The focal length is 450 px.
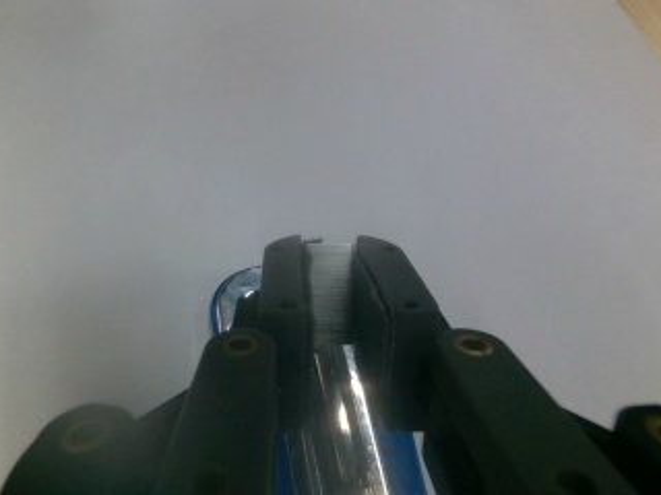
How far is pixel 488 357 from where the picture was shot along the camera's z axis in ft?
0.222

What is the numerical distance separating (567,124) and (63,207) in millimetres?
228

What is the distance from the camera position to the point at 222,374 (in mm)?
62

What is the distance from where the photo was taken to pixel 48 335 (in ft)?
0.480

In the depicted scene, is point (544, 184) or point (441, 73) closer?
point (544, 184)

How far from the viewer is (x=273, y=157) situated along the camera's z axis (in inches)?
7.53

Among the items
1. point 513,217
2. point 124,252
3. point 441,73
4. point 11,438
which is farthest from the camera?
point 441,73

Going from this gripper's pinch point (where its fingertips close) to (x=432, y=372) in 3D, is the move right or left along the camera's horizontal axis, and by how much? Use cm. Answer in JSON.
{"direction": "right", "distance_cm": 1.7}

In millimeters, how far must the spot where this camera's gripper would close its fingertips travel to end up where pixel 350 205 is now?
78

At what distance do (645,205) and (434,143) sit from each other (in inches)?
3.69

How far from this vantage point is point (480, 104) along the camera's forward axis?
22.1 cm

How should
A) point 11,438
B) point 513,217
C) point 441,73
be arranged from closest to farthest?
point 11,438 < point 513,217 < point 441,73

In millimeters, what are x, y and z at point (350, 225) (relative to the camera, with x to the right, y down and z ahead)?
(7, -9, 182)

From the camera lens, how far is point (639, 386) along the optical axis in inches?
6.68

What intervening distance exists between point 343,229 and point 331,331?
0.280 feet

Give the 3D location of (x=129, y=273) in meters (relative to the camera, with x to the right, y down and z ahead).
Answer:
(-0.075, 0.010, 0.160)

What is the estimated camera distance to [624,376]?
0.171 m

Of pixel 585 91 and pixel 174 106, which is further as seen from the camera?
pixel 585 91

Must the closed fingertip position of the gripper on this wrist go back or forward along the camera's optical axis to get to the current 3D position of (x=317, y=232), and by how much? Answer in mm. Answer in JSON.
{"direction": "forward", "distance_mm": 66}

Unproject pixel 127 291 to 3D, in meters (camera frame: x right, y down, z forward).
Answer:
(-0.074, 0.016, 0.157)

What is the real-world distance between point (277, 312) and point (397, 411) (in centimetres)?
2.6

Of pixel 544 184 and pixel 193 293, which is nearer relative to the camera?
pixel 193 293

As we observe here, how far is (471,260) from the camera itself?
0.600ft

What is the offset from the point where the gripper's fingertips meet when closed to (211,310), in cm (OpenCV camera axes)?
(-3.9, 1.5, 3.9)

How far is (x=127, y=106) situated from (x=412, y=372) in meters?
0.178

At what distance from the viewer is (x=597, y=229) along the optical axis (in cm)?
19.8

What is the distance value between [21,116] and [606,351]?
254mm
